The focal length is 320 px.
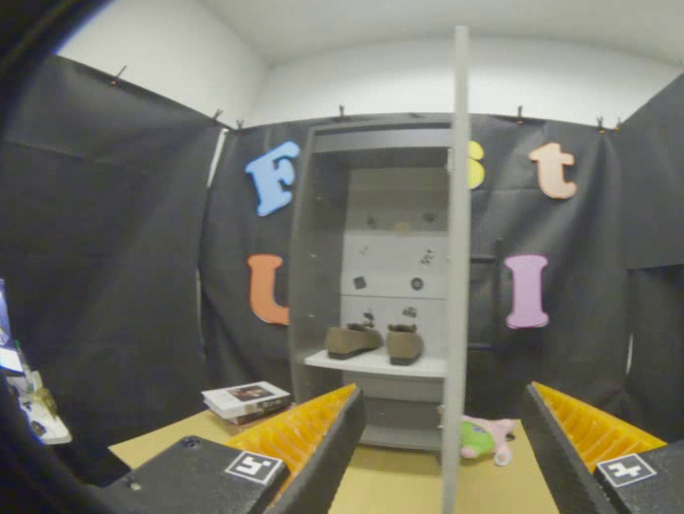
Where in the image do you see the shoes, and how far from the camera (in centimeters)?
(376, 342), 86.8 centimeters

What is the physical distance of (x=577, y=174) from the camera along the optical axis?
1017 millimetres

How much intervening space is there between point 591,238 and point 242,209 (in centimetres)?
147.6

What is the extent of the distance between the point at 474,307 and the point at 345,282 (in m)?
0.496

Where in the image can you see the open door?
(452, 301)

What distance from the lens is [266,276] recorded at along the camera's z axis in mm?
1282

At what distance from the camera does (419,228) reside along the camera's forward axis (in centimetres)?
93.1

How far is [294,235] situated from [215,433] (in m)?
0.734

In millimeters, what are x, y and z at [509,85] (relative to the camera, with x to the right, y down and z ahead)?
(733, -995, 1215)

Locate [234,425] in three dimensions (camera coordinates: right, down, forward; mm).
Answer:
(-377, 558, 825)

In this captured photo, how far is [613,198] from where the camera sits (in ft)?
3.107

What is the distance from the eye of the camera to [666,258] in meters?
0.661

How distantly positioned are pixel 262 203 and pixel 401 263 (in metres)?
0.741

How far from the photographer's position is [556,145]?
1.062 metres

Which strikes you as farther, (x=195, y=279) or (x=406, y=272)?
(x=195, y=279)

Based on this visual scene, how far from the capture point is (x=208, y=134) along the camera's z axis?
4.445 ft

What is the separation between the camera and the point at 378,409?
0.778m
